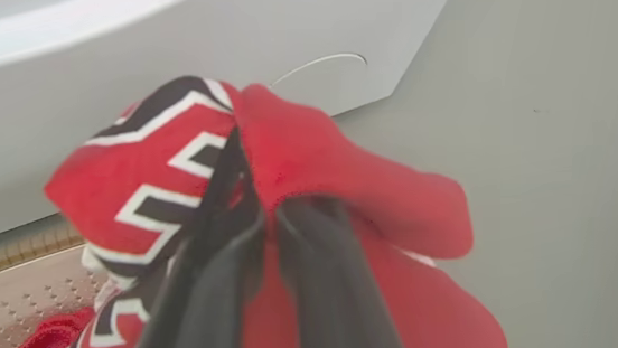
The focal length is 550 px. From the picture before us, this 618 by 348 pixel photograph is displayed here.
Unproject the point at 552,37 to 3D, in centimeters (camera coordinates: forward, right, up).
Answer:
(65.0, 28.6, 16.1)

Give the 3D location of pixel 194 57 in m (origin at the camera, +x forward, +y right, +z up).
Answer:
(0.331, -0.071, 0.071)

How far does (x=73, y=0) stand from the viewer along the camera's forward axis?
27.1 cm

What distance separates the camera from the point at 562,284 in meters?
0.52

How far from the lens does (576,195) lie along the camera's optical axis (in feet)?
1.85

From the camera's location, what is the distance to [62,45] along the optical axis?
0.28 m

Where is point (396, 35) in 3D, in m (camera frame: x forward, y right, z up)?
(0.420, 0.067, 0.107)

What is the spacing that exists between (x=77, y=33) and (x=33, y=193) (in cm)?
16.9

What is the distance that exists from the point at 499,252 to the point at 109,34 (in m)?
0.40

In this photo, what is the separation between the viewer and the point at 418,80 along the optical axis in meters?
0.59

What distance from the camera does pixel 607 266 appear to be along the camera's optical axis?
53.5cm

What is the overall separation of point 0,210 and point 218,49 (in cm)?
20.9

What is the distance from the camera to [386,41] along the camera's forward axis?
0.42 meters

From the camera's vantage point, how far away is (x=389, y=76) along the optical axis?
0.48 metres

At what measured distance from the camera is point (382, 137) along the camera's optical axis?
21.94 inches
